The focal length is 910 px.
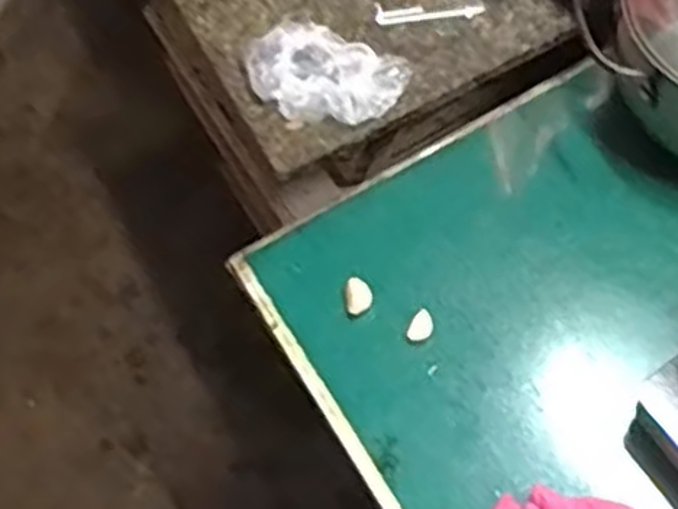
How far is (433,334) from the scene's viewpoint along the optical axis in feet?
2.37

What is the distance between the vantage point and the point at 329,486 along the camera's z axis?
1454 mm

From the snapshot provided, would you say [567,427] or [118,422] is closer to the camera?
[567,427]

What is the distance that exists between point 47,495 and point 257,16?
3.338 feet

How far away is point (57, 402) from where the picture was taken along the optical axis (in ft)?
5.84

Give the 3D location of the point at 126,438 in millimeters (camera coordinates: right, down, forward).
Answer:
(-348, 317, 1639)

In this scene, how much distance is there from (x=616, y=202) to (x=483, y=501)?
27.7 centimetres

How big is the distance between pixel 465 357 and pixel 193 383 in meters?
1.03

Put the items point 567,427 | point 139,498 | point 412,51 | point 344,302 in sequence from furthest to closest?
point 139,498 > point 412,51 > point 344,302 > point 567,427

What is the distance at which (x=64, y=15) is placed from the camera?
2.07 meters

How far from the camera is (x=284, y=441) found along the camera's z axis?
1495 mm

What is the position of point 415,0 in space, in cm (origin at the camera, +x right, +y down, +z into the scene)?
(7.8, -24.6, 91.5)

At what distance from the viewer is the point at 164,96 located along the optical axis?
1.90 m

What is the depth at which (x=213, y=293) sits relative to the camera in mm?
1845

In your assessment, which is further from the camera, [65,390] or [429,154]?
[65,390]

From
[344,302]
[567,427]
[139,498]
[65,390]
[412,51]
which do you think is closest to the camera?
[567,427]

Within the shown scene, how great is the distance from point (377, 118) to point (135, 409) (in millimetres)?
980

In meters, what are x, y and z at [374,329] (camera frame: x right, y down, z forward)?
(0.030, 0.061, 0.738)

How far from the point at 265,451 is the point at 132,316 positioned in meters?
0.40

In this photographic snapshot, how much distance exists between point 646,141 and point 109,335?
3.953 feet

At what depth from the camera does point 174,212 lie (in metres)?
1.86

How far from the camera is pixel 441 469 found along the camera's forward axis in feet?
2.22
